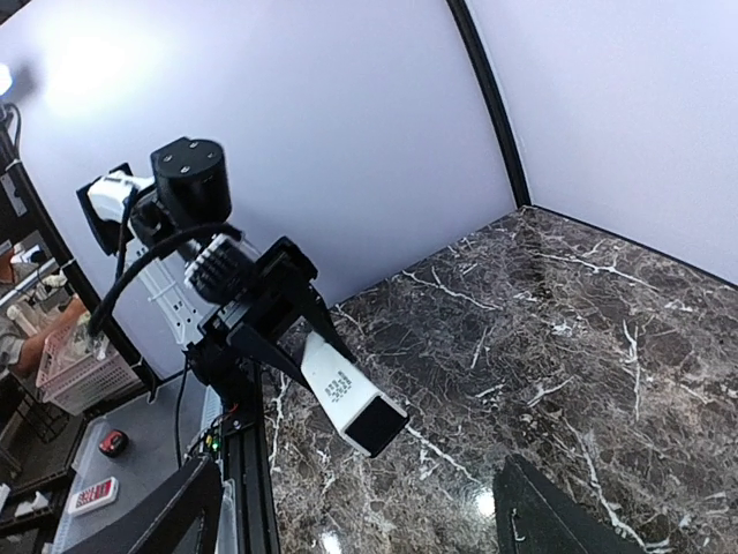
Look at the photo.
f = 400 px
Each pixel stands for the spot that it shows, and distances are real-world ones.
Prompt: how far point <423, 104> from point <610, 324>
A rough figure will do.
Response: 588 mm.

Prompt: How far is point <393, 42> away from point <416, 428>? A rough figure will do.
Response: 737 mm.

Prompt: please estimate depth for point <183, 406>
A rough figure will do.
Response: 729 mm.

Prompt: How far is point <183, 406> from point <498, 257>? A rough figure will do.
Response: 701 mm.

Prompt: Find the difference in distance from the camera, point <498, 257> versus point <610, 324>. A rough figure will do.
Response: 270 mm.

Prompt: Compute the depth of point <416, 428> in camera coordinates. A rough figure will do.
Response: 478 mm.

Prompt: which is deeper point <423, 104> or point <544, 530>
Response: Point <423, 104>.

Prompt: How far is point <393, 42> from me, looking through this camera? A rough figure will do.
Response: 734 mm.

